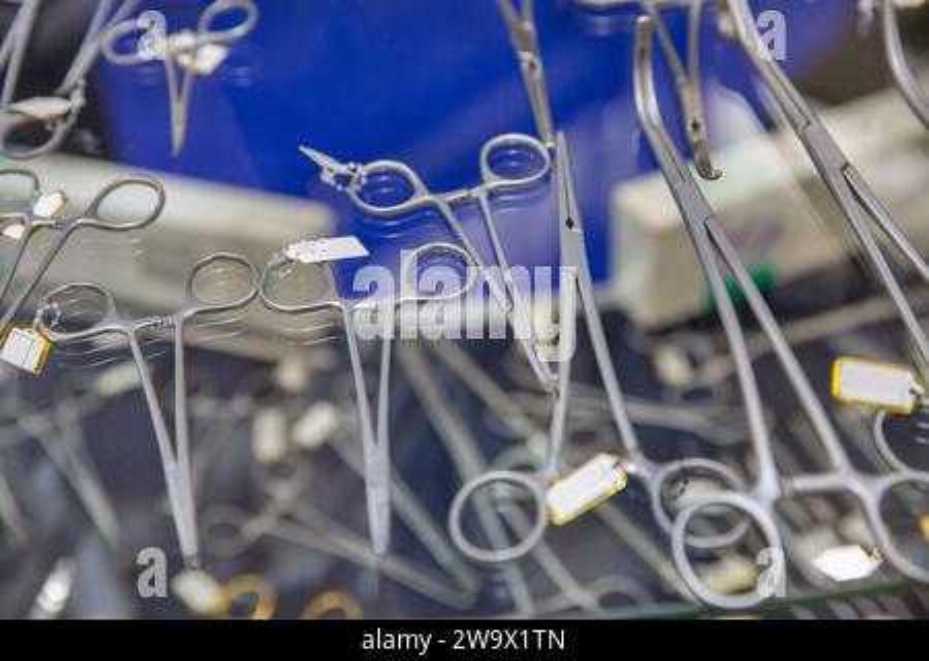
(1) Tell me how wide the stainless steel forceps at pixel <106, 319> is. [mm] Roughly is fine. Reply in plain English.
Solution: 76 millimeters wide.
(2) Ignore everything else; how wide is the yellow label tag at pixel <876, 385>, in mm? Roughly is fine. Reply in plain English.
Solution: Probably around 16 millimeters.
(3) Sanity check: how long is the yellow label tag at pixel <876, 385> really, in mm? Roughly is fine. Reply in plain English.
Solution: Estimated 32 millimeters.
(4) Check the length of the white price tag at pixel <327, 250>. [mm] Roughly is fine. Reply in plain English.
Solution: That's around 30 millimeters.
(5) Can you measure the white price tag at pixel <327, 250> to the stainless steel forceps at pixel <106, 319>, in mm? Roughly is fine. Reply in plain English.
Solution: Somewhere around 84 millimeters.
(6) Report the point-to-point distance between the curved forceps at pixel <560, 414> and the yellow label tag at pixel <876, 385>. [mm] Roughly is fine. Reply in plain English.
Solution: Best guess: 107 millimeters.
